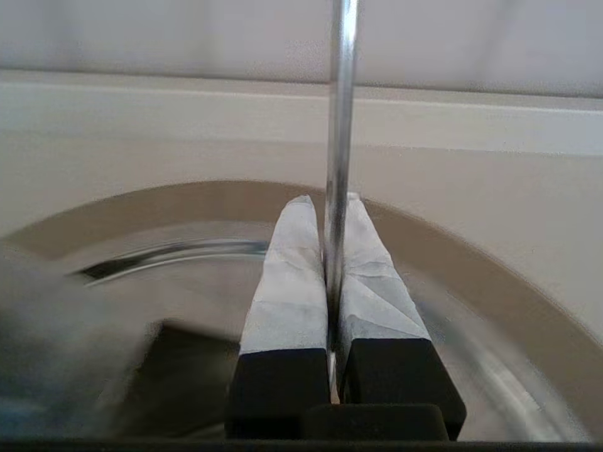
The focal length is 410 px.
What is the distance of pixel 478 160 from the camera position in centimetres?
24.8

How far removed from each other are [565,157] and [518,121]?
0.038 m

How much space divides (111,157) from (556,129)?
0.261 meters

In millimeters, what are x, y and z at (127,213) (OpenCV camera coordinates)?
(-89, -7, 205)

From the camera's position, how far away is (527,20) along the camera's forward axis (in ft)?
0.742

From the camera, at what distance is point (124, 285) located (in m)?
0.181

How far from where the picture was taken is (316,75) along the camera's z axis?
9.85 inches

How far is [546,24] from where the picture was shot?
227 millimetres

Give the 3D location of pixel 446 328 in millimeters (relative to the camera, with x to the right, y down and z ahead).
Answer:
(63, 45, 180)

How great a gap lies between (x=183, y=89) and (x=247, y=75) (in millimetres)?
39

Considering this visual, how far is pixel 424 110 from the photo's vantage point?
24.0cm

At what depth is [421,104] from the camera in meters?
0.238

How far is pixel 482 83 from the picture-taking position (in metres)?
0.250

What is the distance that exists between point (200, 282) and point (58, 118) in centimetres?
14.5
